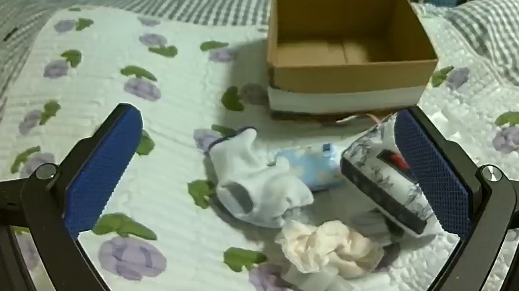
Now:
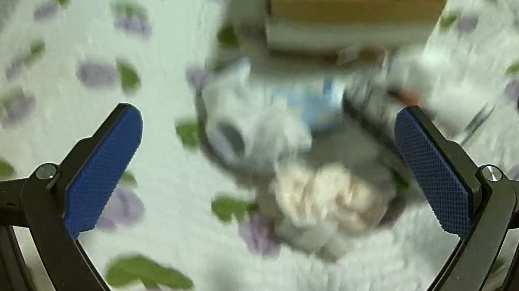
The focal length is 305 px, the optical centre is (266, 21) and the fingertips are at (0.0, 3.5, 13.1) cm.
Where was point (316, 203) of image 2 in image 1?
[318, 253]
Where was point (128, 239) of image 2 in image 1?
[150, 286]
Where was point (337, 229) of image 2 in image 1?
[338, 275]
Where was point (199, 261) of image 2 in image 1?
out of view
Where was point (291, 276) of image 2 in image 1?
out of view
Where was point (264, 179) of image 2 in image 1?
[270, 234]
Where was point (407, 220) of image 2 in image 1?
[403, 263]
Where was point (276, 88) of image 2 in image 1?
[279, 151]
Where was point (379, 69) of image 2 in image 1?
[375, 130]
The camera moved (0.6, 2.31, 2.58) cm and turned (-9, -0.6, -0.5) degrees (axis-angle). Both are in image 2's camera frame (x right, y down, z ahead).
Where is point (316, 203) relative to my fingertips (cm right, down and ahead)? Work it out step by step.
Same point in image 1: (318, 253)
Lens distortion: too large to triangulate
Estimated depth ~ 18.7 cm
Right of the camera ~ 3.6 cm
Down from the camera ~ 13.0 cm
From the fingertips = (right, down, depth) - fingertips = (3.6, 13.0, 18.7) - (0.0, 3.5, 13.1) = (3.6, 9.5, 5.6) cm
Between the fingers? no
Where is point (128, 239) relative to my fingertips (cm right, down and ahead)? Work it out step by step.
Same point in image 1: (150, 286)
Lens distortion: too large to triangulate
Estimated depth ~ 13.7 cm
Right of the camera ~ -8.5 cm
Down from the camera ~ 13.4 cm
From the fingertips = (right, down, depth) - fingertips = (-8.5, 13.4, 13.7) - (0.0, 3.5, 13.1) = (-8.5, 9.9, 0.6) cm
Between the fingers? no
